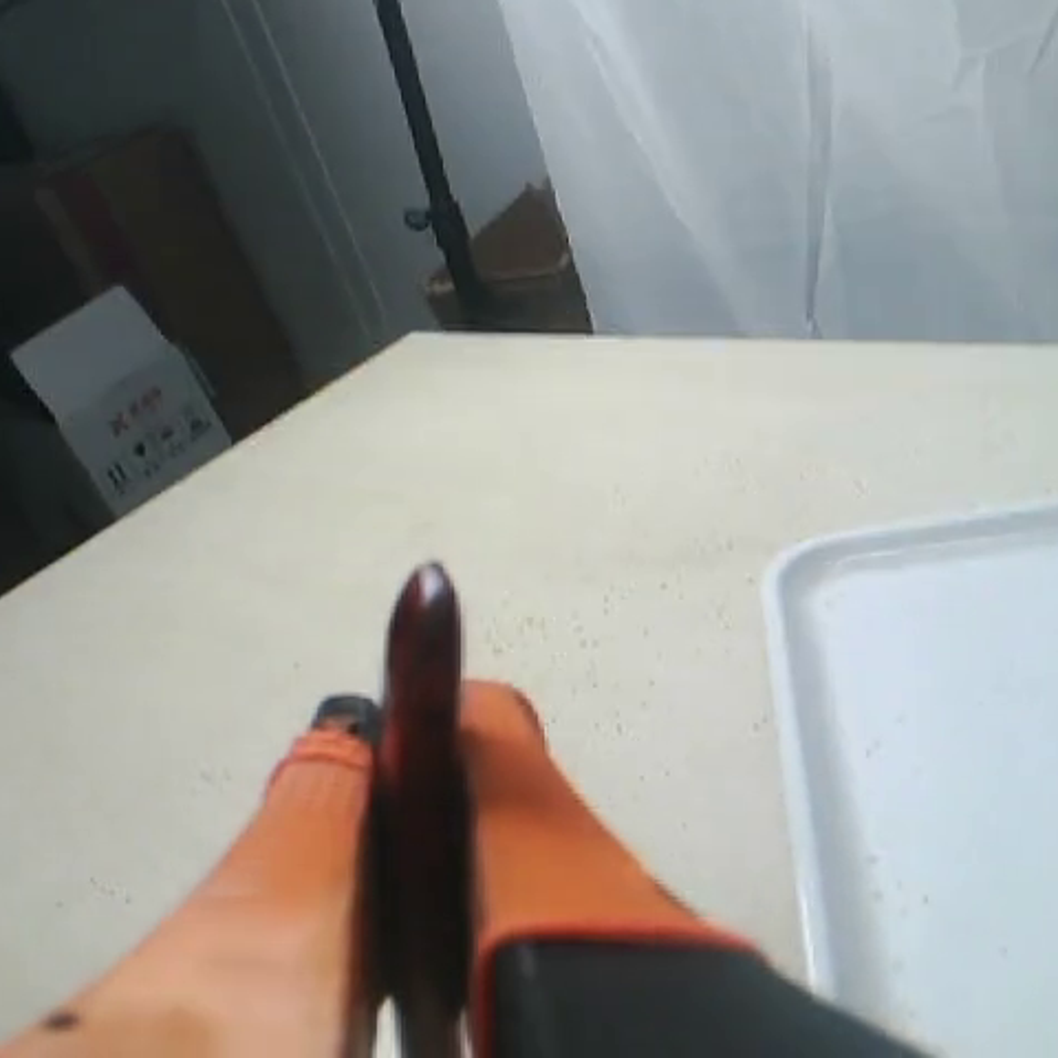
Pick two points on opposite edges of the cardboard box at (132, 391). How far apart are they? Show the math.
True size ≈ 20.1 cm
Edges: (64, 436), (184, 358)
Size in pixels = √((184 − 64)² + (436 − 358)²) = 143 px
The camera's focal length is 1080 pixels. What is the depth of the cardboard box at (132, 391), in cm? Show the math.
Distance from the camera = focal length × true size / size in pixels = 1080 × 20.1 / 143 = 151.8 cm
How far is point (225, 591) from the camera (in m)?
0.588
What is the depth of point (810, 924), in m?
0.282
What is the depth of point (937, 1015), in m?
0.259
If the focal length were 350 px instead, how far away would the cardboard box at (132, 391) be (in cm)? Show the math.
Distance from the camera = focal length × true size / size in pixels = 350 × 20.1 / 143 = 49.2 cm
